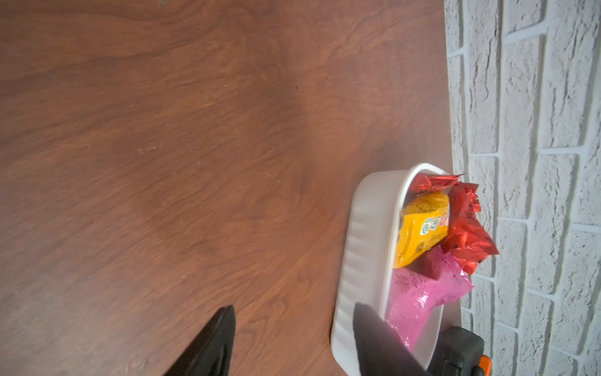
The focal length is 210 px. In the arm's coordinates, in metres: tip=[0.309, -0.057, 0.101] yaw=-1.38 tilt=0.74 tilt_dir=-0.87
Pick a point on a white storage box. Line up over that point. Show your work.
White storage box: pixel (380, 193)
Going straight down, the gripper lands at: (226, 246)
Offset right in the picture: about 0.140 m
Offset up in the picture: about 0.031 m
Picture right, in the arm's axes = (cos(yaw), sin(yaw)) = (cos(-1.38), sin(-1.38)) = (0.190, -0.982)
Picture up, in the arm's axes = (-sin(yaw), cos(yaw)) = (0.982, 0.190)
Move = offset right * picture right + offset up * picture up = 0.140 * (0.190, -0.982) + 0.031 * (0.982, 0.190) = (0.057, -0.132) m
New position = tip + move = (0.309, -0.057) + (0.057, -0.132) = (0.366, -0.189) m
Length of the move = sqrt(0.057^2 + (-0.132)^2) = 0.144 m
Lined up to begin with (within 0.02 m)? 0.144 >= 0.02, so no
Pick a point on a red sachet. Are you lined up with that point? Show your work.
Red sachet: pixel (426, 183)
Going straight down, the gripper lands at: (226, 246)
Offset right in the picture: about 0.176 m
Offset up in the picture: about 0.040 m
Picture right, in the arm's axes = (cos(yaw), sin(yaw)) = (cos(-1.38), sin(-1.38)) = (0.190, -0.982)
Picture up, in the arm's axes = (-sin(yaw), cos(yaw)) = (0.982, 0.190)
Move = offset right * picture right + offset up * picture up = 0.176 * (0.190, -0.982) + 0.040 * (0.982, 0.190) = (0.073, -0.165) m
New position = tip + move = (0.309, -0.057) + (0.073, -0.165) = (0.382, -0.222) m
Length of the move = sqrt(0.073^2 + (-0.165)^2) = 0.180 m
Lined up (within 0.02 m)? 0.180 >= 0.02, so no
